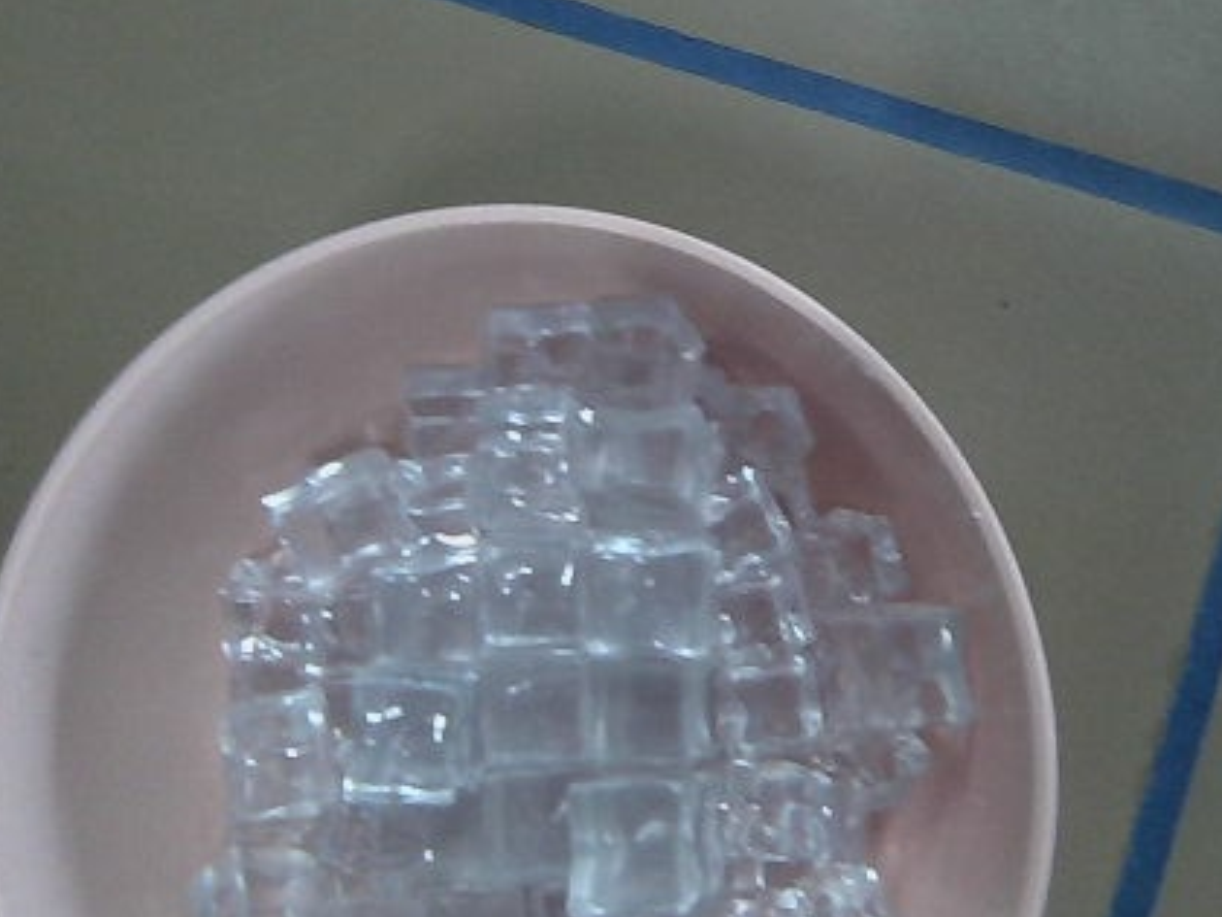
Edge to edge, how wide is the ice near x=638, y=842 (cm)? Answer in a sentence.
The width across the ice near x=638, y=842 works out to 2.8cm.

Give me the direct distance from the ice near x=638, y=842 to the pink bowl near x=94, y=703. I need it in cm. Answer in a sentence.
distance from the ice near x=638, y=842 to the pink bowl near x=94, y=703 is roughly 11.6cm

